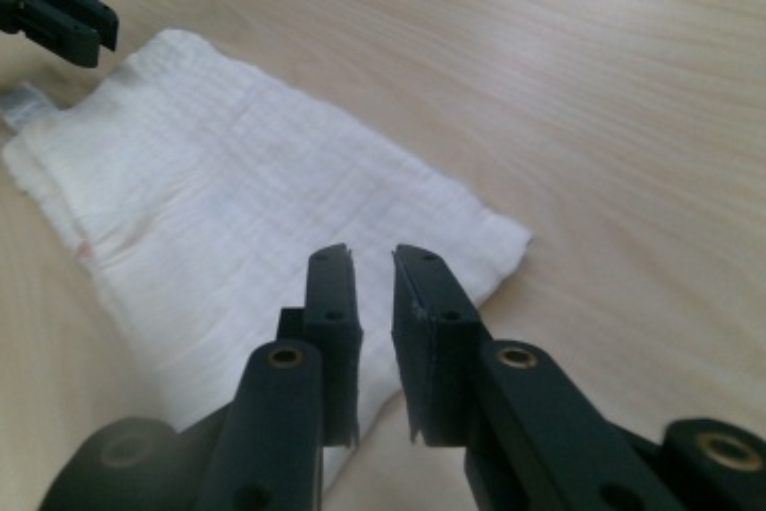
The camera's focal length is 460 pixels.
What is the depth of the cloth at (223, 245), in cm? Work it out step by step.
Physical size ≈ 15.2 cm
Opposite edges: (132, 346), (346, 112)
Size in the image = √((346 − 132)² + (346 − 112)²) = 317 px
Depth = focal length × physical size / size in the image = 460 × 15.2 / 317 = 22.1 cm
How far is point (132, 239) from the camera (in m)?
0.221
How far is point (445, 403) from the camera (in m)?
0.076
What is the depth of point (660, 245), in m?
0.160
